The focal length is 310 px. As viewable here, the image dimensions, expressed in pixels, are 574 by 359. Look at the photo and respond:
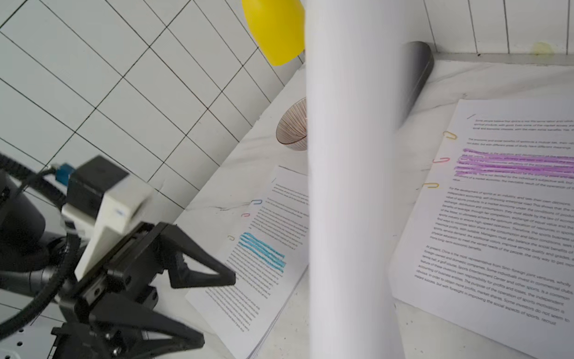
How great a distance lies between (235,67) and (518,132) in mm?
651

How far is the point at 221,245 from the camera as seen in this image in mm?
624

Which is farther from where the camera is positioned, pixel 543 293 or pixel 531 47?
pixel 531 47

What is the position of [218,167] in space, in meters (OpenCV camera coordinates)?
(-0.182, -0.024, 0.878)

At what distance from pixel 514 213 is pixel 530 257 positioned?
0.053m

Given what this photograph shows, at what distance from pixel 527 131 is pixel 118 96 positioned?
751 mm

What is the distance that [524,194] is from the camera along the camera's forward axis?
1.115 feet

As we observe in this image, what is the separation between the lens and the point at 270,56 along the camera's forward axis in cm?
48.5

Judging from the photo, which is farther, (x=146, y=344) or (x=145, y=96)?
(x=145, y=96)

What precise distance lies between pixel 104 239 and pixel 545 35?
58.3cm

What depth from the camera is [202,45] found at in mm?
782

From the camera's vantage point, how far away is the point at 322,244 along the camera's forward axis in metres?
0.061

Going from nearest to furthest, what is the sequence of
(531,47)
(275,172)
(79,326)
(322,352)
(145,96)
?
(322,352)
(79,326)
(531,47)
(275,172)
(145,96)

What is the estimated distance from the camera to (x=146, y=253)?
0.286 metres

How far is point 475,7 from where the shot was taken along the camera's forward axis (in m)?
0.481

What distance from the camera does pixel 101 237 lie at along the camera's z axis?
9.61 inches

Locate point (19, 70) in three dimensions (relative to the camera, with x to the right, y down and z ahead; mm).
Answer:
(-481, -179, 629)

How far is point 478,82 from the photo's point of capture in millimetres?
477

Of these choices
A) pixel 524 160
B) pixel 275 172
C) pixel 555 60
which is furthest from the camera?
pixel 275 172

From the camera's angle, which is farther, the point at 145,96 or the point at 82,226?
the point at 145,96

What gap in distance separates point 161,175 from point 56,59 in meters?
0.283

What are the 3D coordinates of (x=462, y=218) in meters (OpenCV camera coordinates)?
(0.218, 0.046, 0.366)

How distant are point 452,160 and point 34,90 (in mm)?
747
